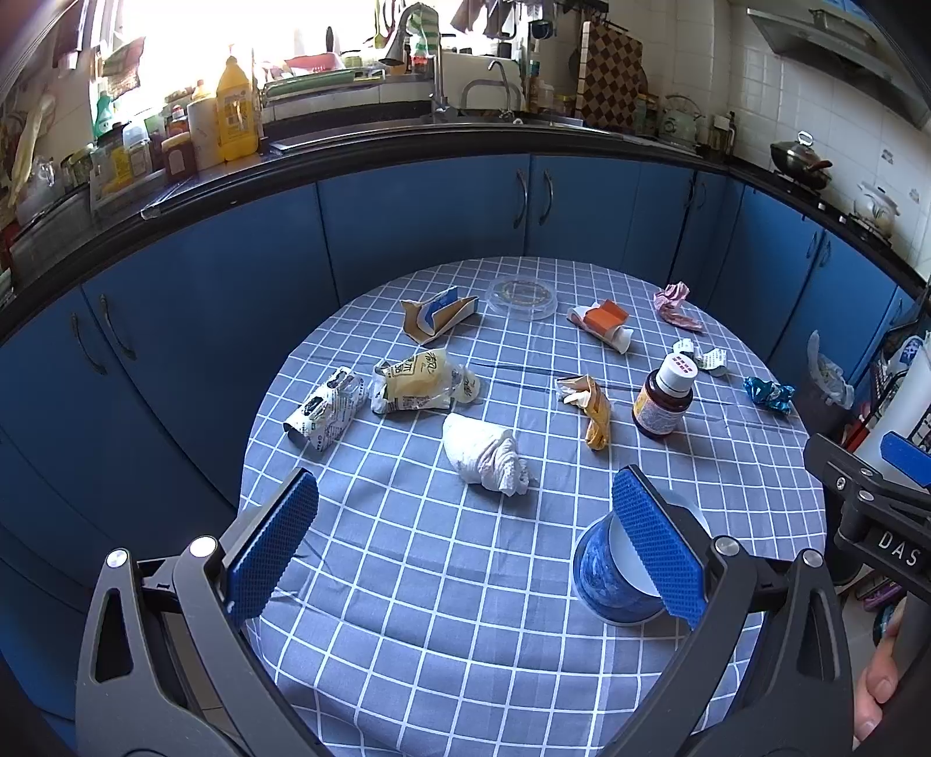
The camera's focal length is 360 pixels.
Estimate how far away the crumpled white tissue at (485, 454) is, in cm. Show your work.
Actual size: about 4.5 cm
Endpoints: (477, 484), (494, 423)
Apparent size = sqrt((494 - 477)^2 + (484 - 423)^2) = 63 px
Distance from the camera = focal length * actual size / apparent size = 360 * 4.5 / 63 = 25.7 cm
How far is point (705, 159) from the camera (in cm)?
87.4
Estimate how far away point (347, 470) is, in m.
0.25
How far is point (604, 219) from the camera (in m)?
0.74
